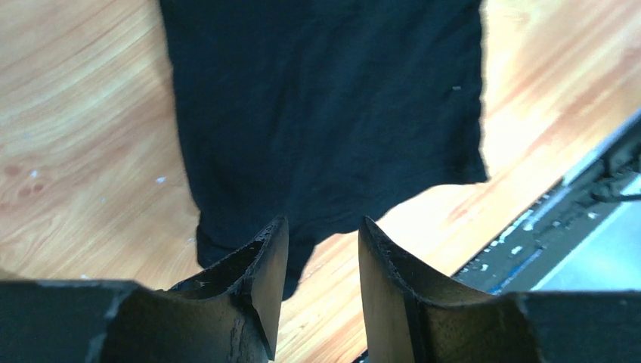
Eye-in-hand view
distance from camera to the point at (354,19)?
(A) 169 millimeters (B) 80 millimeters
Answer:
A
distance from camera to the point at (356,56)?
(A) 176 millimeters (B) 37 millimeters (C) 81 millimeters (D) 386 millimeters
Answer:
A
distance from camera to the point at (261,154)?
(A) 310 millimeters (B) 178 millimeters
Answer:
B
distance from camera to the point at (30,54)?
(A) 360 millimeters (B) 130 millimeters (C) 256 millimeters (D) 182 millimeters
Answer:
B
